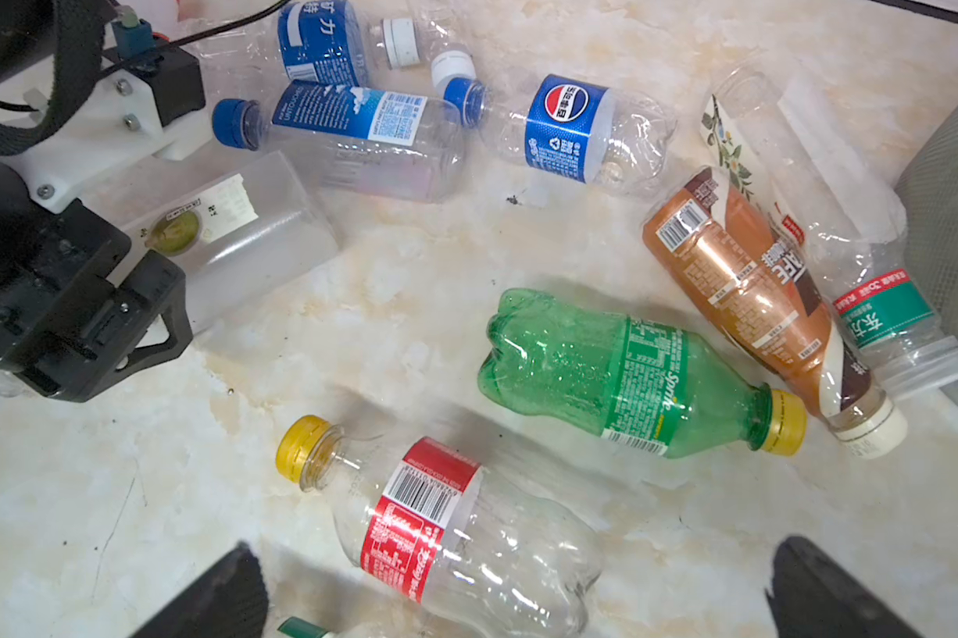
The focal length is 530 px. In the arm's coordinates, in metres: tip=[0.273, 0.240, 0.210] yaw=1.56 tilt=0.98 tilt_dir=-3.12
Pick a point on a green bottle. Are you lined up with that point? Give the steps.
Green bottle: at (598, 368)
Spot straight below the gripper: (524, 578)
Gap right in the image ≈ 0.037 m
Gap up in the image ≈ 0.082 m
Image right, in the arm's axes = (cos(yaw), sin(yaw)) = (cos(1.56), sin(1.56)) = (0.011, 1.000)
Image up, in the arm's axes = (-sin(yaw), cos(yaw)) = (-1.000, 0.011)
Move = gap right × image right + gap up × image up = 0.037 × (0.011, 1.000) + 0.082 × (-1.000, 0.011) = (-0.082, 0.038) m
Target = tip + move = (0.273, 0.240) + (-0.082, 0.038) = (0.191, 0.278) m
Distance to move = √((-0.082)² + 0.038²) = 0.090 m
Lined up (within 0.02 m)? 0.090 ≥ 0.02, so no
